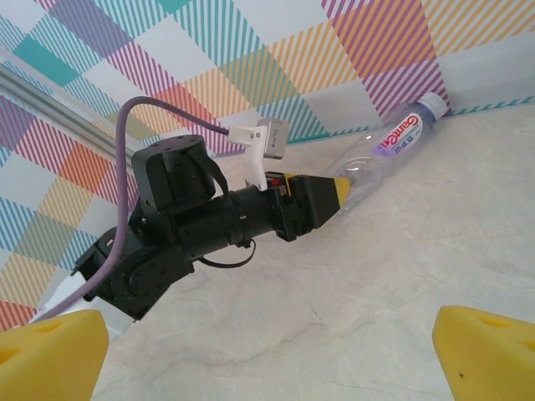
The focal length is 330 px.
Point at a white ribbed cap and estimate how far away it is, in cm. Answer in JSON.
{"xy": [431, 100], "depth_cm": 39.9}
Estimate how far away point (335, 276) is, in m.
0.39
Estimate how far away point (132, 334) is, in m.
0.56
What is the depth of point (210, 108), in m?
0.55
